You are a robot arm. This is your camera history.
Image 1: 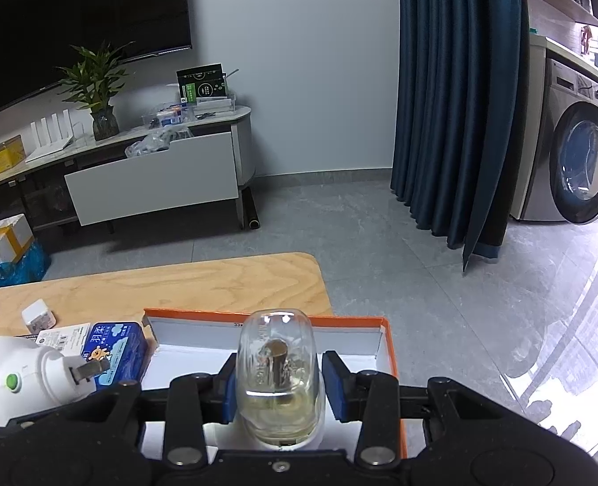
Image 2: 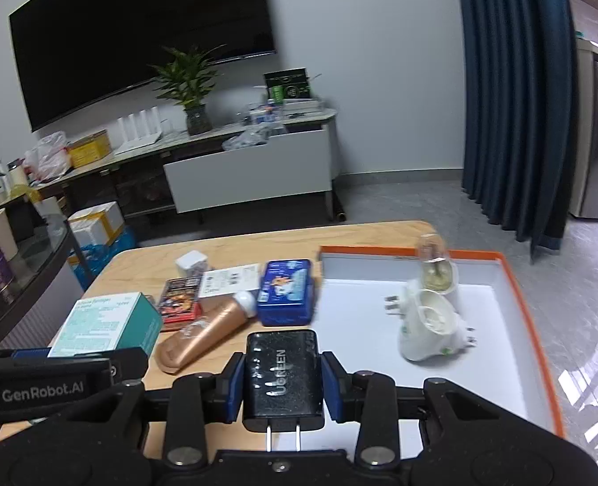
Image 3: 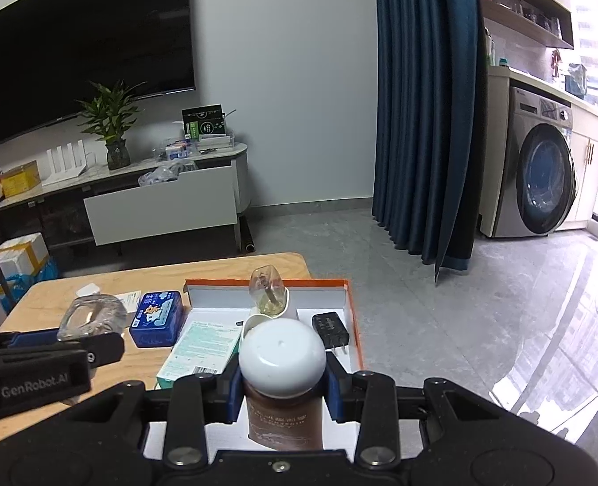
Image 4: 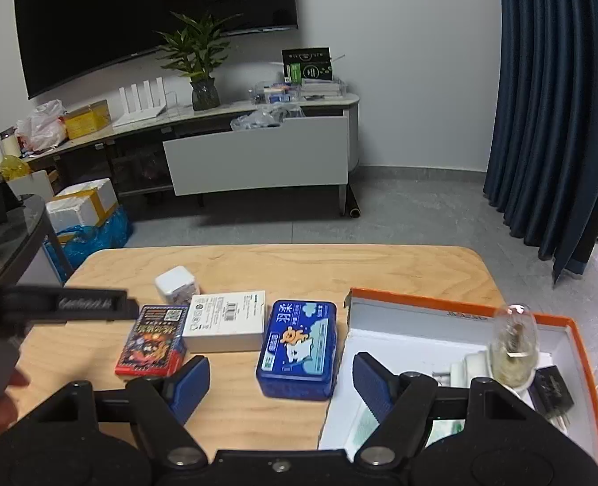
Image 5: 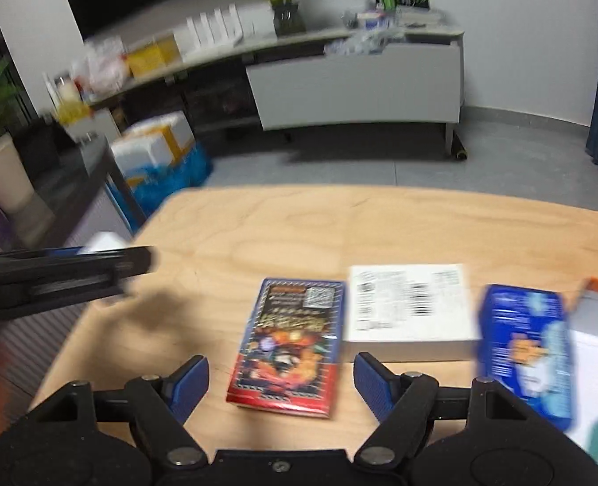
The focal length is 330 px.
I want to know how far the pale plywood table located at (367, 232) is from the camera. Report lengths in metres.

0.275 m

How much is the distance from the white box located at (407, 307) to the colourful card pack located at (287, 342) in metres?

0.074 m

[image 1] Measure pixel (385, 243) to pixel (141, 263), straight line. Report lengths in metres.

0.916 m

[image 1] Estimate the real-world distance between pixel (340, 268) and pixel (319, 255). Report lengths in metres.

0.100 m

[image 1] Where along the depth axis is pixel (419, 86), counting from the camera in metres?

1.149 m

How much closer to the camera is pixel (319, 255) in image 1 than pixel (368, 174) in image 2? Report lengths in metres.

0.558 m

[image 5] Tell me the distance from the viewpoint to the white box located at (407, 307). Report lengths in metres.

0.183 m

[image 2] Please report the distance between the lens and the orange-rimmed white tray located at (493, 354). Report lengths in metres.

0.280 m

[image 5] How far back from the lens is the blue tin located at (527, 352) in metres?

0.138 m

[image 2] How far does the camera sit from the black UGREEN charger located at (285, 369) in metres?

0.125 m

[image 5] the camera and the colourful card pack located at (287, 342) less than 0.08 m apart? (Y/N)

N

